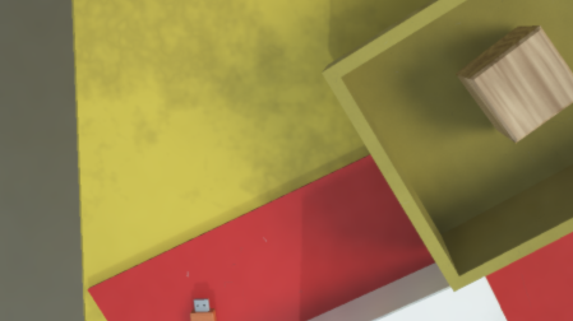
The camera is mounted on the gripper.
**Question:** In terms of distance from the camera, does the cube seen at (x=521, y=82) exceed pixel (x=384, y=124)?
**Answer:** no

**Question:** How far is pixel (x=319, y=63) from where the picture was taken?
**Answer:** 10.9 inches

**Question:** What depth would a depth sensor at the camera report for pixel (x=557, y=243)?
**Answer:** 11.1 inches

**Question:** How far back from the lens is pixel (x=326, y=27)?
**Answer:** 10.8 inches

